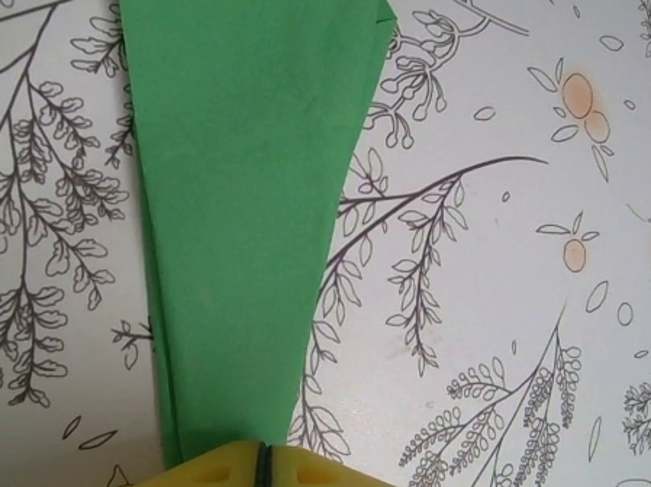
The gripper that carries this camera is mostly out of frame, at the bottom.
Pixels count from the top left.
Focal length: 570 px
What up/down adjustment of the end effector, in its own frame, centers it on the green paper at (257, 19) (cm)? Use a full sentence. Looking through the wrist camera, the vertical separation between the gripper's forward line and the green paper is 6.8 centimeters up.
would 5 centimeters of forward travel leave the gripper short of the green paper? No
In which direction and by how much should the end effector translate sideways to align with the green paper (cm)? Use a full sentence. Compared with the fingertips, the green paper sits off to the side by 0.1 centimeters to the left.
